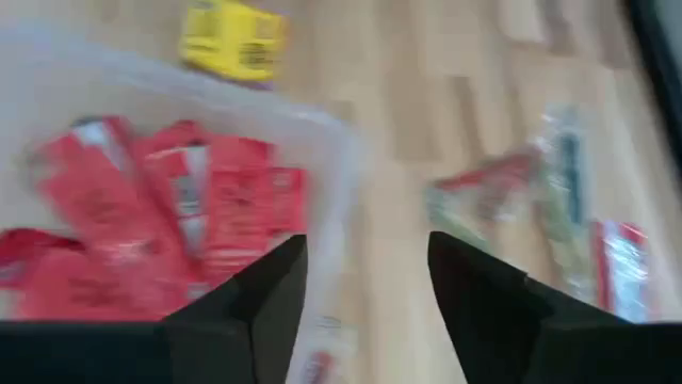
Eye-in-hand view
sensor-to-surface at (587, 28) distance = 352 millimeters
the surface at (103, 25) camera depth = 279 millimeters
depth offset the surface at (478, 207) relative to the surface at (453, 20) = -46 millimeters
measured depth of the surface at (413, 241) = 269 millimeters
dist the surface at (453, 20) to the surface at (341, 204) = 214 millimeters
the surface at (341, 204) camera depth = 269 millimeters
